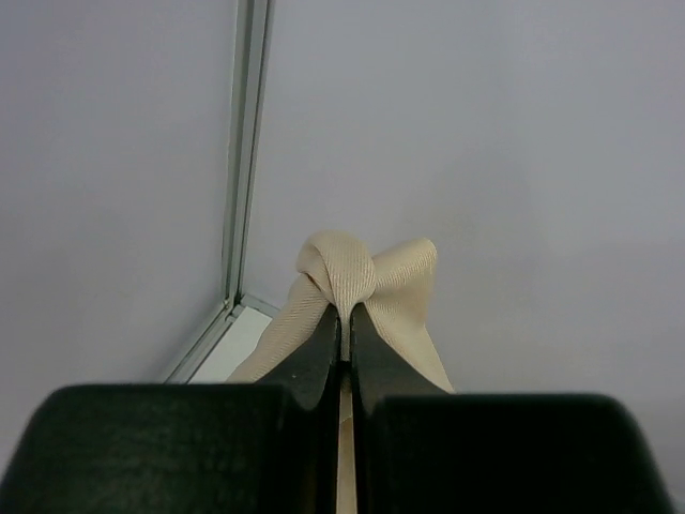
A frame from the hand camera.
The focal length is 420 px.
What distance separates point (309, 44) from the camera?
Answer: 49.3 centimeters from the camera.
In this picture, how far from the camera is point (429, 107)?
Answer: I'd say 48.8 centimeters.
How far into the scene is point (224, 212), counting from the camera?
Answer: 67.1 centimeters or so.
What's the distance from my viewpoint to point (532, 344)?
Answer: Maybe 64.8 centimeters.
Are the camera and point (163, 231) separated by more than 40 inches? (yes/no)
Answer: no
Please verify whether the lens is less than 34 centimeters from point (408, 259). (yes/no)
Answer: yes
